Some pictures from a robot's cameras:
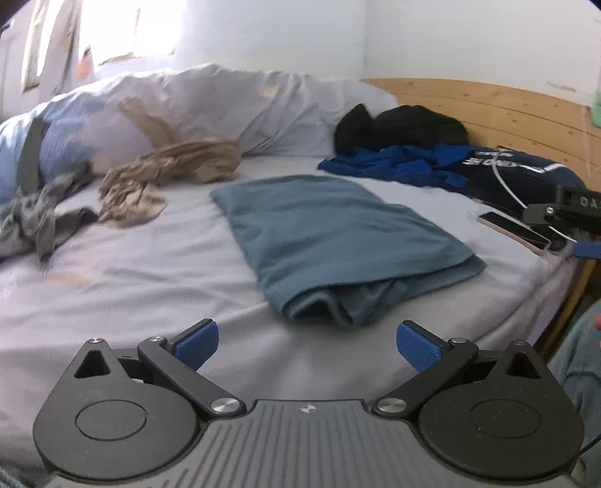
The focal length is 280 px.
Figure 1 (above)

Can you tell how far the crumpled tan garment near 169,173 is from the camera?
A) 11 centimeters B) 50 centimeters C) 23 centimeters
B) 50 centimeters
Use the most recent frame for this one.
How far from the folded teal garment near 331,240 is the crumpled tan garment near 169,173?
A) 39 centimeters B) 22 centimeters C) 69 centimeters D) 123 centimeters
A) 39 centimeters
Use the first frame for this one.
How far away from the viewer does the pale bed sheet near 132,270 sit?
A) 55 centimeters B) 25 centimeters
B) 25 centimeters
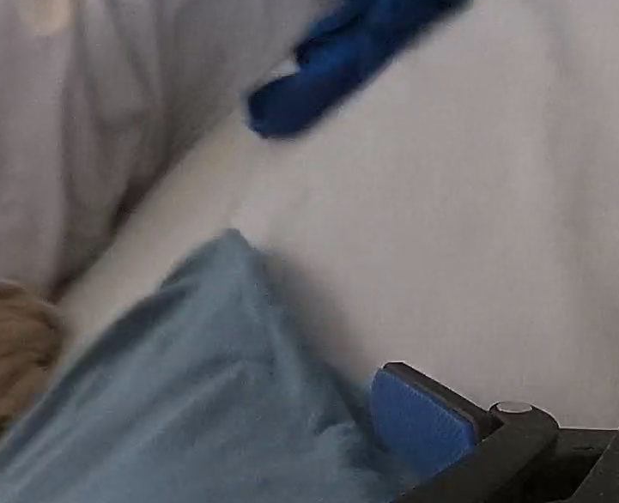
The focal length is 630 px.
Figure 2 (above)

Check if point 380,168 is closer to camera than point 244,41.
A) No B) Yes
B) Yes
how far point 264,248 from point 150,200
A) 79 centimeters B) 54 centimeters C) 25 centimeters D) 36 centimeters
D) 36 centimeters
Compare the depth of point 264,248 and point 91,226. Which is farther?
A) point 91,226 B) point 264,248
A) point 91,226
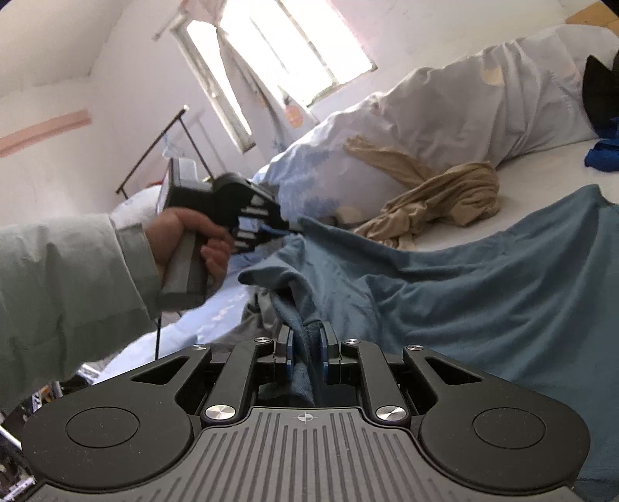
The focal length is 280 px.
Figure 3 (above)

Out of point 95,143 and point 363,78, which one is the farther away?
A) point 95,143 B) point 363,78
A) point 95,143
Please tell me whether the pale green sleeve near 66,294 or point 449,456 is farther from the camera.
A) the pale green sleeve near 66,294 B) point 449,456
A) the pale green sleeve near 66,294
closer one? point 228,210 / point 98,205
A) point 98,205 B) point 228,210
B) point 228,210
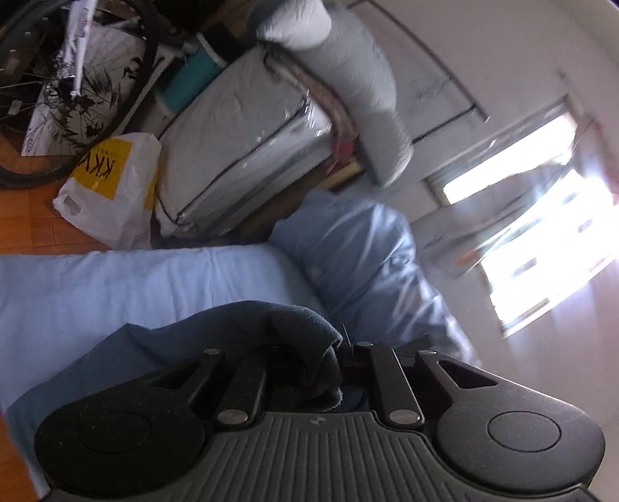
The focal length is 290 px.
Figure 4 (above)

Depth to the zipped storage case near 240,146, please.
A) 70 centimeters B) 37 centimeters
A) 70 centimeters
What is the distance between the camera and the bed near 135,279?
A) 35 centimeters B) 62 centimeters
A) 35 centimeters
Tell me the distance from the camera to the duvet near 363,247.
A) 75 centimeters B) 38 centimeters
A) 75 centimeters
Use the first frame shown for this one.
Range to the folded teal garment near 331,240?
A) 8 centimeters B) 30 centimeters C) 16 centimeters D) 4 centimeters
B) 30 centimeters
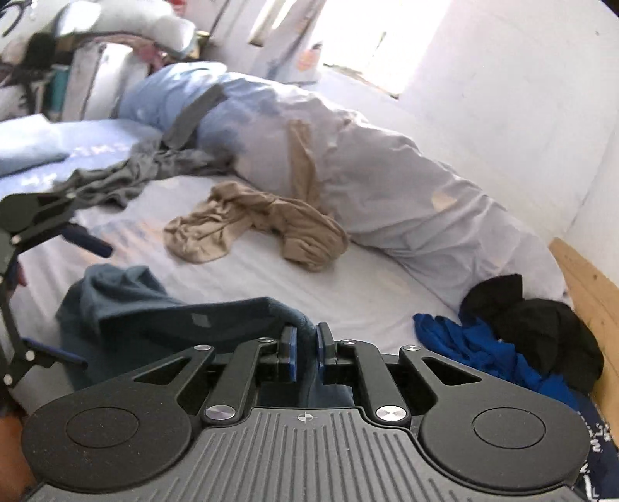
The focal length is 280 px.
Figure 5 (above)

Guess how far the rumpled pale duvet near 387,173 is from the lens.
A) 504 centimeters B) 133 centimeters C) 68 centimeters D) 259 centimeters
C) 68 centimeters
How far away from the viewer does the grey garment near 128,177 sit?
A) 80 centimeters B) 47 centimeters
B) 47 centimeters
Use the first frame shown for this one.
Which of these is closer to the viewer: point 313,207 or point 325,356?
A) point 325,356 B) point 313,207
A) point 325,356
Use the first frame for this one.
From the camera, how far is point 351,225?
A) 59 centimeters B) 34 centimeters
B) 34 centimeters
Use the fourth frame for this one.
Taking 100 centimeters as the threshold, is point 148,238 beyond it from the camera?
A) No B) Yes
A) No
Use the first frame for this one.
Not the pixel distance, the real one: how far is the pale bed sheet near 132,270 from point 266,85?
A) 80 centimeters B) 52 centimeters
A) 80 centimeters
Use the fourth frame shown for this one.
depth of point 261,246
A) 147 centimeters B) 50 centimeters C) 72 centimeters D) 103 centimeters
C) 72 centimeters
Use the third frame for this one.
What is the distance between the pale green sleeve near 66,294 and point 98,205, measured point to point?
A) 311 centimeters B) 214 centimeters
B) 214 centimeters
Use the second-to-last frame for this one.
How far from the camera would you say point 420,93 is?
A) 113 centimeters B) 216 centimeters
A) 113 centimeters
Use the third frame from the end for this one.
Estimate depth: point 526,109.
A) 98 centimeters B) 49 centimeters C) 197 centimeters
B) 49 centimeters
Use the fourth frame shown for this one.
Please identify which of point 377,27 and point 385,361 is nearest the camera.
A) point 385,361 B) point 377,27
A) point 385,361
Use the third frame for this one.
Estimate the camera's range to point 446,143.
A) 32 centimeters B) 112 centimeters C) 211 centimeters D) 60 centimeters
D) 60 centimeters
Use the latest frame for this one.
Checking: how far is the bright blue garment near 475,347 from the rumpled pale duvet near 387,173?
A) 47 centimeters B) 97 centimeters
A) 47 centimeters
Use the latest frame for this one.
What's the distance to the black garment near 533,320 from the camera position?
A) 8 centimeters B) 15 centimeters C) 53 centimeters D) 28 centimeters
C) 53 centimeters
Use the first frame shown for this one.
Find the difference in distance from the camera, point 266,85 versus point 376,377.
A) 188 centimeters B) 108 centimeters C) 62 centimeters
C) 62 centimeters
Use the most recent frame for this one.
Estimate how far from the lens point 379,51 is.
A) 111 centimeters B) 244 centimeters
A) 111 centimeters
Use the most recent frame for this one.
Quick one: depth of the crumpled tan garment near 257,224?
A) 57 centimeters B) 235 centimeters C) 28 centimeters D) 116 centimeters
A) 57 centimeters
